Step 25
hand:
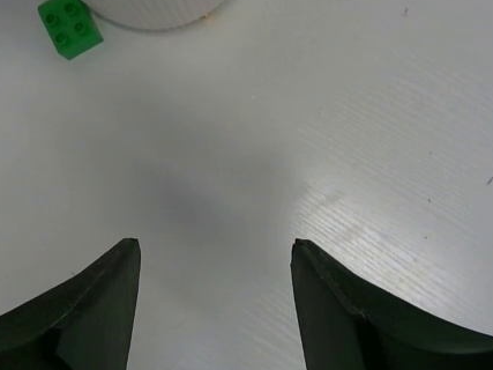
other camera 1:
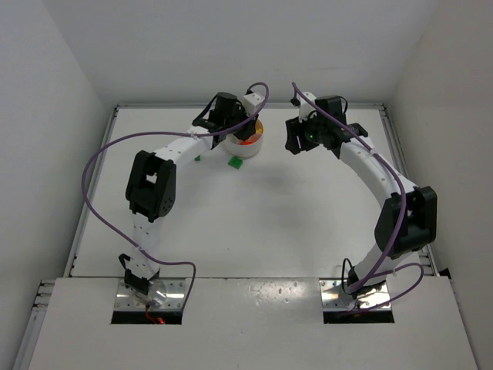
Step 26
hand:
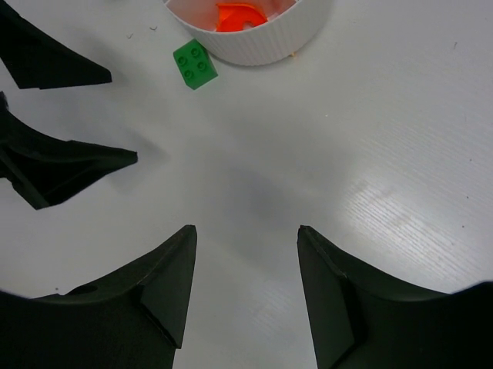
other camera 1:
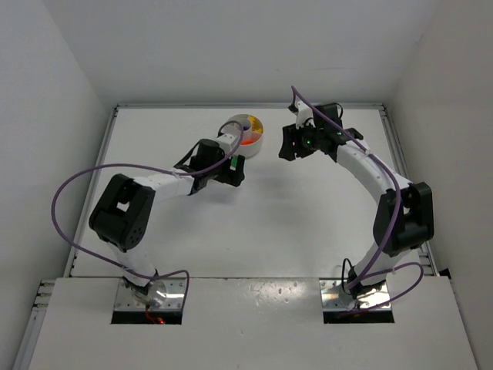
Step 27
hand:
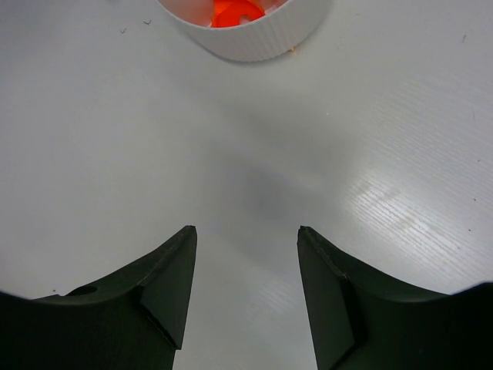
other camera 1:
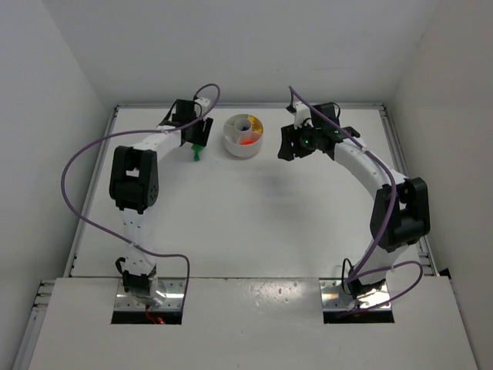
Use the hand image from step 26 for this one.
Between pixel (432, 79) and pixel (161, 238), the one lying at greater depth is pixel (161, 238).
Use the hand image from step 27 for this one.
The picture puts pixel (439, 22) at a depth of 10.1 inches.
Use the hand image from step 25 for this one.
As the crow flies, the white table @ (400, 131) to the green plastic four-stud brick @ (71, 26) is 9.9 inches.
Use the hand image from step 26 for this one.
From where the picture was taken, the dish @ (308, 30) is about 10.3 inches away.
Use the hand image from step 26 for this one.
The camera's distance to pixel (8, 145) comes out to 6.6 inches.
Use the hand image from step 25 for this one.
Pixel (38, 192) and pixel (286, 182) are 7.5 inches apart.
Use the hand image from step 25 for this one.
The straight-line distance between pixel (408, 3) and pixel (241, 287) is 9.4 inches.
